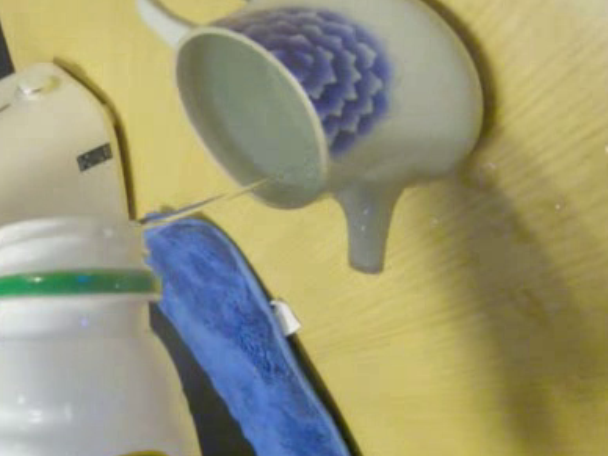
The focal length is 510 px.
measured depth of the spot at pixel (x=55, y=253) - 8.3 centimeters.
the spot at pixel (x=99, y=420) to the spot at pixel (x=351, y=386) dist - 25.0 centimeters.
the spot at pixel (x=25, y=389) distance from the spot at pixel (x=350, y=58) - 10.1 centimeters.
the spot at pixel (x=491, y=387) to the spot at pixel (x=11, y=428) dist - 19.9 centimeters.
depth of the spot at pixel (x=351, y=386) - 30.3 centimeters.
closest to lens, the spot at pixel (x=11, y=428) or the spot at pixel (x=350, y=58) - The spot at pixel (x=11, y=428).
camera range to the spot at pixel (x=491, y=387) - 20.7 centimeters.
